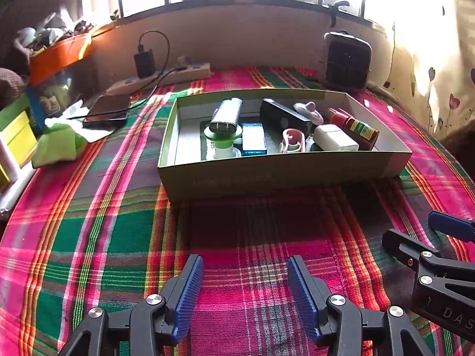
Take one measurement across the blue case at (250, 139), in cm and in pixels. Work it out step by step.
Physical span ≈ 2.2 cm
Edge pixels: (242, 139), (265, 139)
Span in the image = 265 − 242 = 23 px
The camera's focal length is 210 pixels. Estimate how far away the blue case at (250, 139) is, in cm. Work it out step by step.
Depth = focal length × physical span ÷ span in the image = 210 × 2.2 ÷ 23 = 20.1 cm
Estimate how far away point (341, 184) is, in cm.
17.2
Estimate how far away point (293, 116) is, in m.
0.197
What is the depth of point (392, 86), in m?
0.446
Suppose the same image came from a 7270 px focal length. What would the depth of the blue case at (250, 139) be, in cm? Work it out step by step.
Depth = focal length × physical span ÷ span in the image = 7270 × 2.2 ÷ 23 = 695.4 cm
